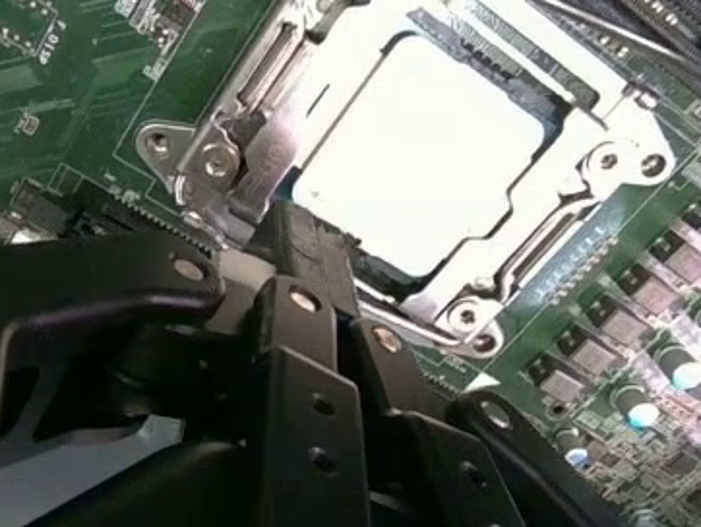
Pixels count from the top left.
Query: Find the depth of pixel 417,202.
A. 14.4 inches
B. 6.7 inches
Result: B.
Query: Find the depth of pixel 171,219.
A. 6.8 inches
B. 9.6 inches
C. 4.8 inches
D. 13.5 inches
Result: A.
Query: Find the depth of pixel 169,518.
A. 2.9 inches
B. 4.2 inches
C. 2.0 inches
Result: A.
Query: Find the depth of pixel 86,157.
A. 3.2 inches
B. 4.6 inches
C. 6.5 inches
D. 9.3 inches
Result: C.
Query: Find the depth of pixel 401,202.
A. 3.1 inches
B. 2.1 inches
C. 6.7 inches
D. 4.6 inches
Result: C.
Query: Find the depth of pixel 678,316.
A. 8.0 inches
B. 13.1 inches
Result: A.
